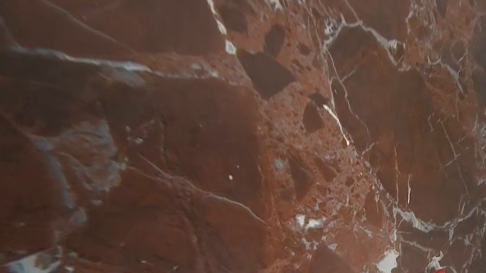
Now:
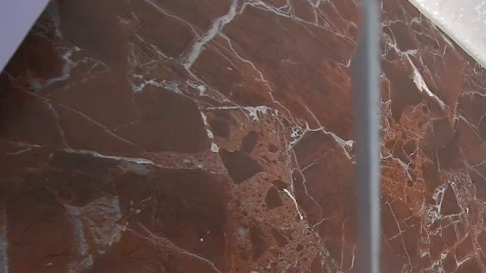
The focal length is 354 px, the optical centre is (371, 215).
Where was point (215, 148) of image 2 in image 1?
[231, 48]
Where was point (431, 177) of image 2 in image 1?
[482, 88]
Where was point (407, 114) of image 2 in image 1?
[453, 7]
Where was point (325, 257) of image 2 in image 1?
[379, 192]
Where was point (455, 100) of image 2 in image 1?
out of view
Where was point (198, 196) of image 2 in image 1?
[218, 117]
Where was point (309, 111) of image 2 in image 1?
out of view
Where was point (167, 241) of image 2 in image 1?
[186, 181]
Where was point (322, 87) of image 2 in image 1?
out of view
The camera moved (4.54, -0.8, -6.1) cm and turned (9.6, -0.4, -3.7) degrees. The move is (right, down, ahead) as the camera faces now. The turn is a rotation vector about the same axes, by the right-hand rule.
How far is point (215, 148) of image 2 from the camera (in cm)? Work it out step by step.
Match in image 1: (231, 48)
Lens distortion: small, but non-square pixels can throw off triangulation
Depth by eye ≈ 25.1 cm
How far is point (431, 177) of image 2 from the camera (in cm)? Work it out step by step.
Match in image 1: (482, 88)
Lens distortion: small, but non-square pixels can throw off triangulation
Depth by eye ≈ 42.4 cm
